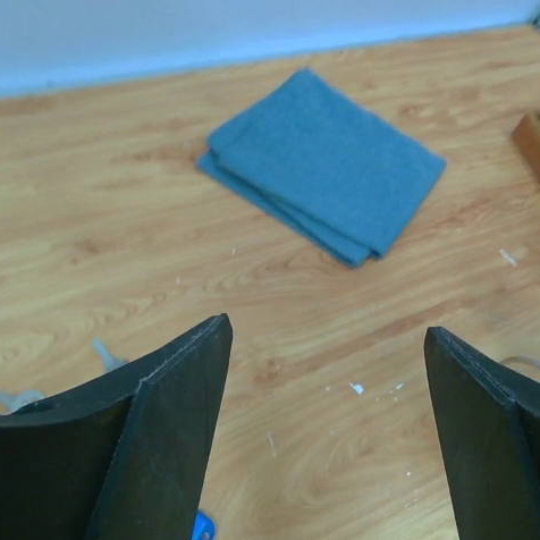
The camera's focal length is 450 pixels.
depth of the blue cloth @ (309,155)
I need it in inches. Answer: roughly 21.1 inches
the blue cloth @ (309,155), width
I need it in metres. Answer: roughly 0.242 metres
